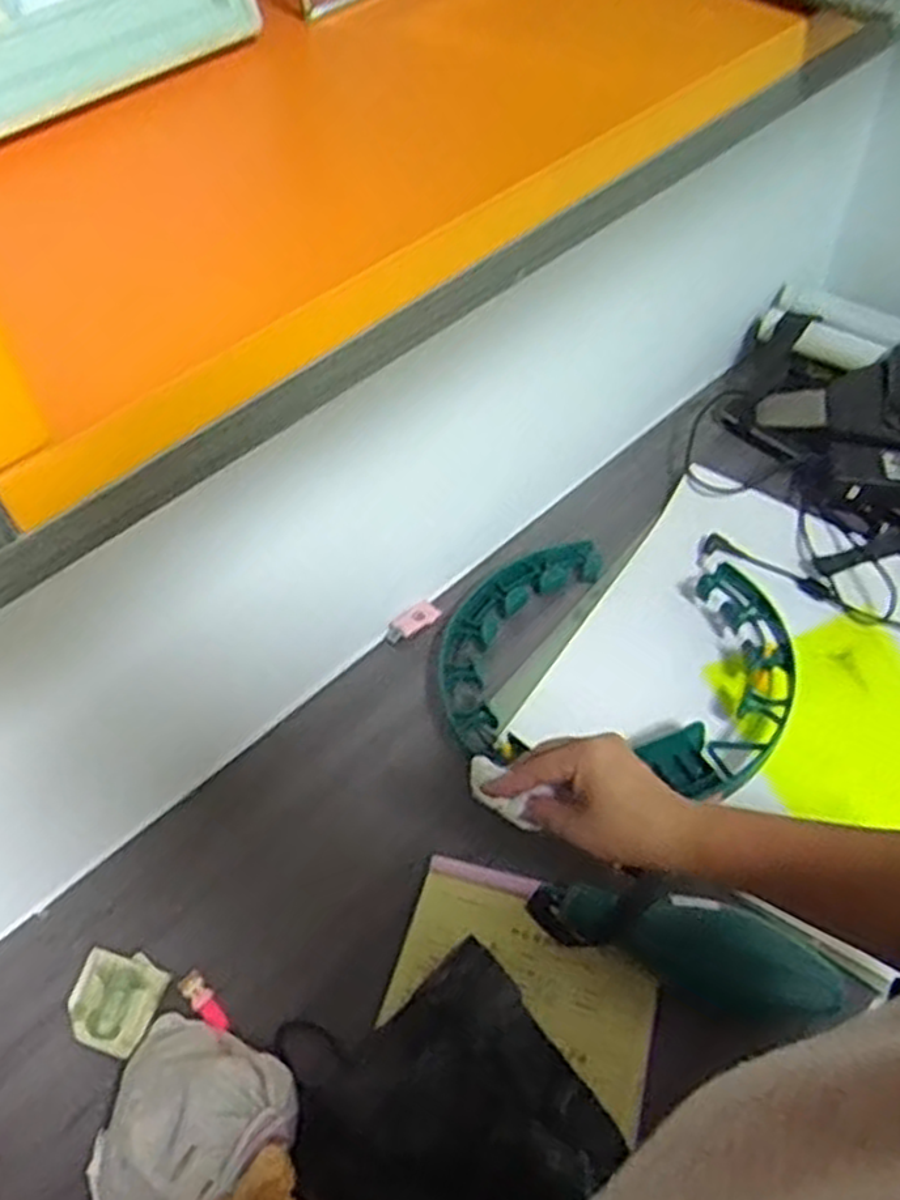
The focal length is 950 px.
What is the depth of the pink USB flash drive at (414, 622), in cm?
90.8
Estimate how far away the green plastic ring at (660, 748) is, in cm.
84.3
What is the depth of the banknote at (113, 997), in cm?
70.6
